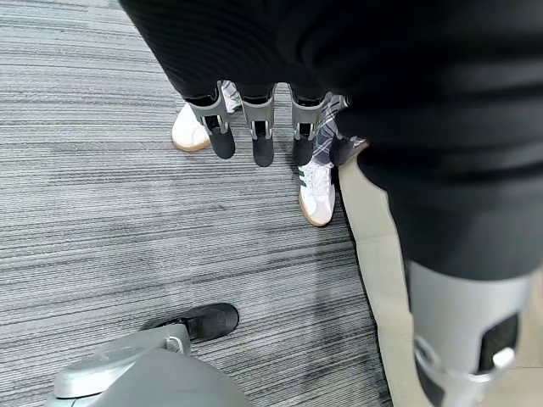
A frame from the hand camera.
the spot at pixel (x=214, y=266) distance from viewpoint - 56.7 centimetres
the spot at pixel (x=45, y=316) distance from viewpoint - 47.4 centimetres
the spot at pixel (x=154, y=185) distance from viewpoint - 57.4 centimetres
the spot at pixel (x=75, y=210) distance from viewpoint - 52.3 centimetres
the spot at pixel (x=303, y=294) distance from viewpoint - 60.6 centimetres
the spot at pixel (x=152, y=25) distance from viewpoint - 6.7 centimetres
